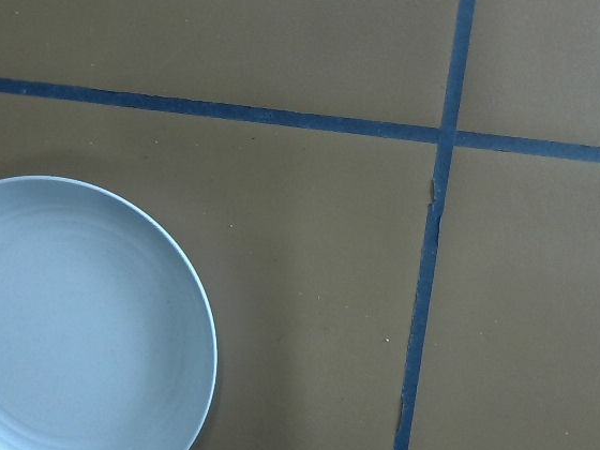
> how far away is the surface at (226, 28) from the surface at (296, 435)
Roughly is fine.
283 mm
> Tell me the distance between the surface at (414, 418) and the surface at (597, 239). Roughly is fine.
172 mm
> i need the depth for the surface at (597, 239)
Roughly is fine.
323 mm
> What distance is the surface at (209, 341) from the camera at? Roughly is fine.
326 mm
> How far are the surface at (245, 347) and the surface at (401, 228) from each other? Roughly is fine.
136 mm
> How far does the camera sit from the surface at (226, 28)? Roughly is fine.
324 mm
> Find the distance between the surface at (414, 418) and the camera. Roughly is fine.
345 mm
